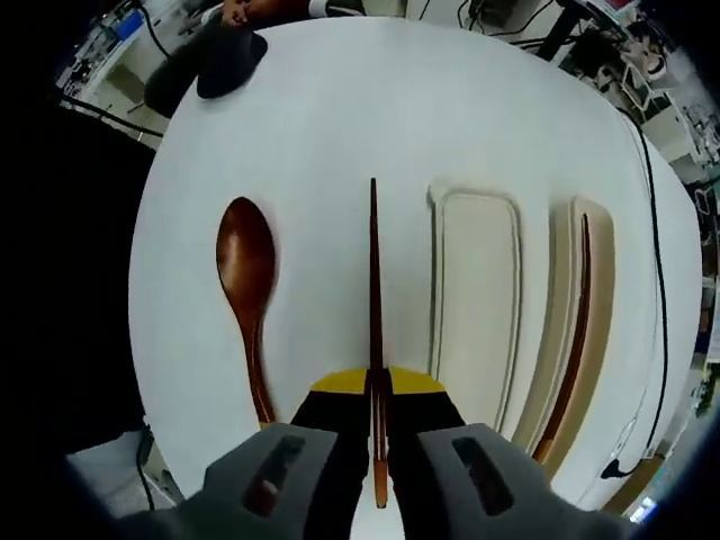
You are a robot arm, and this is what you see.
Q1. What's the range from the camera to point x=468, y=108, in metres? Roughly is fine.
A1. 0.14 metres.

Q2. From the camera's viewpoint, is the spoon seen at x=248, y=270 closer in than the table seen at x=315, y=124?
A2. Yes.

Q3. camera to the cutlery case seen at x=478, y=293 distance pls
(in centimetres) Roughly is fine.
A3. 12 centimetres.

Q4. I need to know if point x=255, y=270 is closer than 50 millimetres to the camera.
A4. No.

